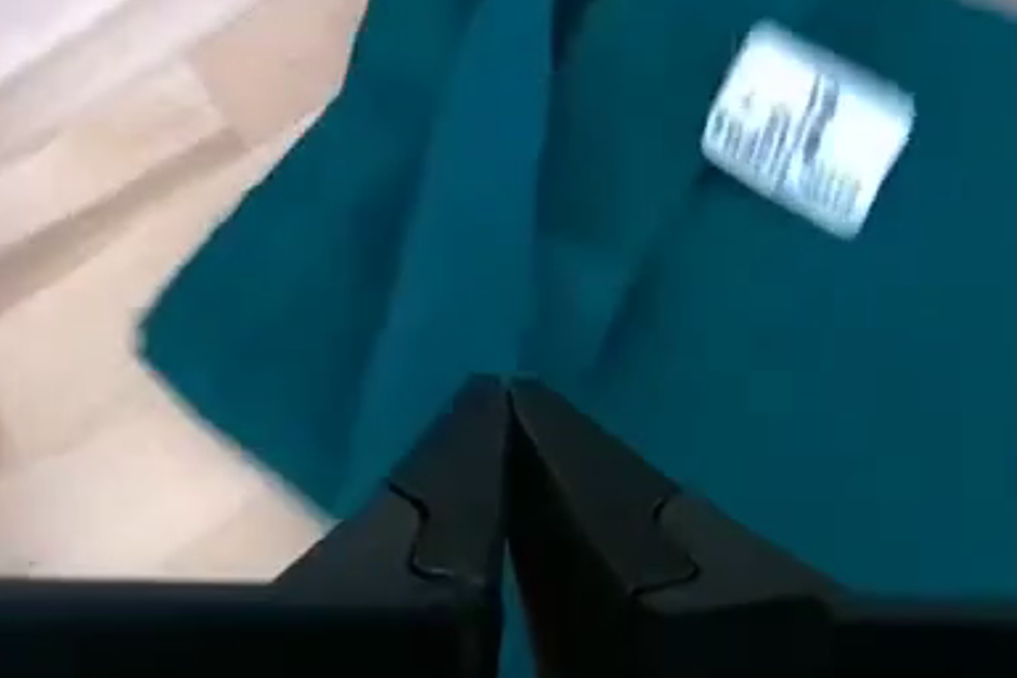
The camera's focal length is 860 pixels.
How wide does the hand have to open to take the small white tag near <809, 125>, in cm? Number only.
5.0

